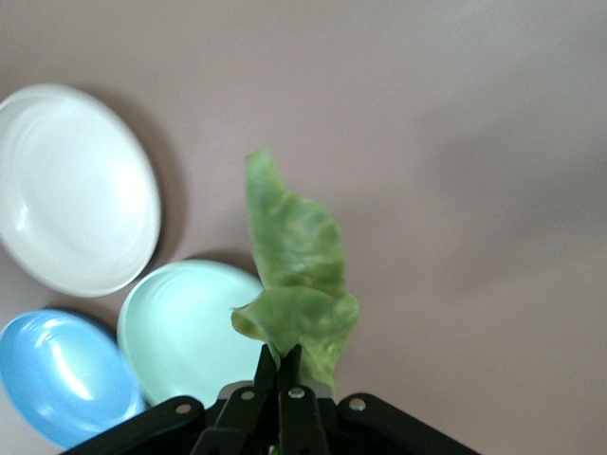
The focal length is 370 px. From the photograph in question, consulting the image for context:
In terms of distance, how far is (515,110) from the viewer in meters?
0.260

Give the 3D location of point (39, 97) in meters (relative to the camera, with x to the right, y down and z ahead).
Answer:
(-0.242, -0.120, 0.330)

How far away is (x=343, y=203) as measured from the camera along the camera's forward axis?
1.010ft

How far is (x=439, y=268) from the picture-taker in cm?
30.5

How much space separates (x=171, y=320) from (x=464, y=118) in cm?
31.8

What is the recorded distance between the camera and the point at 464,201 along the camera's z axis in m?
0.285

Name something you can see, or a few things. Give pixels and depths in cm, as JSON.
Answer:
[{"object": "mint green plate", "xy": [190, 332], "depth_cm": 36.1}, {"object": "lettuce", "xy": [296, 275], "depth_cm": 15.3}, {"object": "cream plate", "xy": [76, 190], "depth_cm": 35.5}]

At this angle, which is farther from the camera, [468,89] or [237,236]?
[237,236]

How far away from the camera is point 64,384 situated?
43.2 cm

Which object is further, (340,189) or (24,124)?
(24,124)

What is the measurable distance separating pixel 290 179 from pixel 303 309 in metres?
0.181

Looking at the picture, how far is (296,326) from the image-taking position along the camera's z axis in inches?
5.75

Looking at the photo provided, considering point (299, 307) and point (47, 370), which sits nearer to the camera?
point (299, 307)

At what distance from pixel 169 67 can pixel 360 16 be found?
0.533 feet

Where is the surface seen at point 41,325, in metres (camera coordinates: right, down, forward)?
(-0.295, 0.108, 0.404)

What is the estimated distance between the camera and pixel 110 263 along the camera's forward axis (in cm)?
36.2

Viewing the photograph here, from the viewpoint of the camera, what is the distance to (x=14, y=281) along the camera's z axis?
415 millimetres

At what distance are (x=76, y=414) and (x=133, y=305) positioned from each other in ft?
0.675
